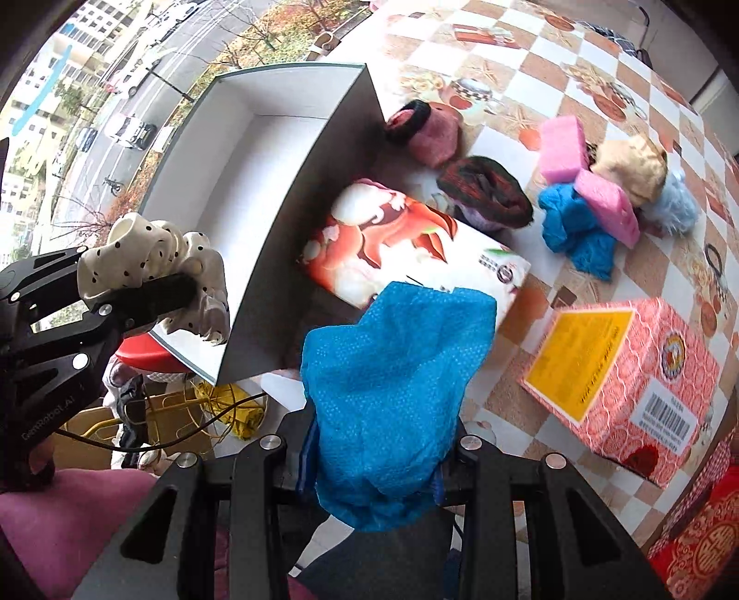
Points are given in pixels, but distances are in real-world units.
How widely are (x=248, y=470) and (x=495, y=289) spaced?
0.560 ft

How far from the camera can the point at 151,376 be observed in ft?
2.386

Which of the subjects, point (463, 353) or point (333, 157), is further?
point (333, 157)

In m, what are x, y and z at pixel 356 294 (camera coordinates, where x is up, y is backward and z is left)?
(0.015, -0.197, 0.011)

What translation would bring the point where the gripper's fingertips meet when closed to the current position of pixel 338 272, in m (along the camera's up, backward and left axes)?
(0.067, -0.070, 0.025)

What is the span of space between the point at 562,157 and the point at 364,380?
262 millimetres

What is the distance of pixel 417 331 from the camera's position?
8.4 centimetres

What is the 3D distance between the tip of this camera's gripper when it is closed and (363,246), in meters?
0.107

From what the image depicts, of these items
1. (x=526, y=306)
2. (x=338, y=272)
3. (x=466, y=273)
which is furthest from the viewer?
(x=526, y=306)

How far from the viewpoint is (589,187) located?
0.150 metres

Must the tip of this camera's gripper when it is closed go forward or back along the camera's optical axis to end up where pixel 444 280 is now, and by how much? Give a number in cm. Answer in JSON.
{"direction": "forward", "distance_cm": 5.3}

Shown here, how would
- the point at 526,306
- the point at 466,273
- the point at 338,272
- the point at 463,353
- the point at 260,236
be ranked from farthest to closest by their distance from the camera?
the point at 260,236 → the point at 526,306 → the point at 338,272 → the point at 466,273 → the point at 463,353

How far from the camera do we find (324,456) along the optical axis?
7.9 cm

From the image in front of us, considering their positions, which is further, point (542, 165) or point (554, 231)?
point (542, 165)

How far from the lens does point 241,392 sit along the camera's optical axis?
889mm

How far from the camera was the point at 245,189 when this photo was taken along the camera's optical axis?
296 mm

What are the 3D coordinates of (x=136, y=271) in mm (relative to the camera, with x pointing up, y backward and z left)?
(18, -84, 95)

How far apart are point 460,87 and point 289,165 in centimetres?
22.2

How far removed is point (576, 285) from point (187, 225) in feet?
1.454

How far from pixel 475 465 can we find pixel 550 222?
0.199m

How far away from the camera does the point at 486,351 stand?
0.251ft

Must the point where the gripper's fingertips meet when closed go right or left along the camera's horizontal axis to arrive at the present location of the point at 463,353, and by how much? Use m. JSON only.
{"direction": "right", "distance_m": 0.025}

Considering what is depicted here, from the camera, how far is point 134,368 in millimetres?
442

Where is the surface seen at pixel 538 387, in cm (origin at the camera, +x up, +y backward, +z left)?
(-5.2, -17.7, -12.0)

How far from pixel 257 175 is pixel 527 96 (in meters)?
0.339

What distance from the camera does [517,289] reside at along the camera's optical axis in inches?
6.89

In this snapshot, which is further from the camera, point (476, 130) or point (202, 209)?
point (202, 209)
